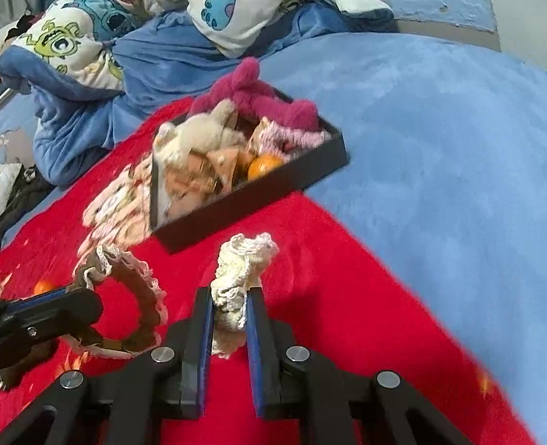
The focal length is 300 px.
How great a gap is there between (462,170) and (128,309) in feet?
1.11

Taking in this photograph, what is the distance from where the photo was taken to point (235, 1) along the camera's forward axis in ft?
2.02

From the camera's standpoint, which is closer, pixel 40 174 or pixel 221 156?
pixel 221 156

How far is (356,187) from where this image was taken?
0.882 feet

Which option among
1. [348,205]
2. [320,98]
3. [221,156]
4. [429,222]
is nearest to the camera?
[429,222]

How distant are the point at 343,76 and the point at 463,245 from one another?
0.37 metres

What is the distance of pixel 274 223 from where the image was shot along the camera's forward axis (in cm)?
26.7

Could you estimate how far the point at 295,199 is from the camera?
280 millimetres

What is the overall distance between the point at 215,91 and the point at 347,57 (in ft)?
0.97

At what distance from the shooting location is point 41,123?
708mm

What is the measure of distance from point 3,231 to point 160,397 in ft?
4.11

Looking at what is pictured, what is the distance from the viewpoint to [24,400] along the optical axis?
0.21m

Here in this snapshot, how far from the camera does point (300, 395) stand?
0.226 ft

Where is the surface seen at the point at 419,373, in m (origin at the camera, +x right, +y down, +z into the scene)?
(0.084, 0.083, 0.137)

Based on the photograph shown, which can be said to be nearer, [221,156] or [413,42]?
[221,156]

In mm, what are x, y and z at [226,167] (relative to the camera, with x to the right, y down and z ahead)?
(-46, -56, 296)

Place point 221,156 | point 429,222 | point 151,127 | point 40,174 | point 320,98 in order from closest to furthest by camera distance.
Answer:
1. point 429,222
2. point 221,156
3. point 320,98
4. point 151,127
5. point 40,174

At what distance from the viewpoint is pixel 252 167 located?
0.943 feet

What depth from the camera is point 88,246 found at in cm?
39.7

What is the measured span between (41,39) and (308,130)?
0.86 meters

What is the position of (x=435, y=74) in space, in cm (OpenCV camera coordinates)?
(24.0, -20.6, 34.4)

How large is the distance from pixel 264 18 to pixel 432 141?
63.5 cm
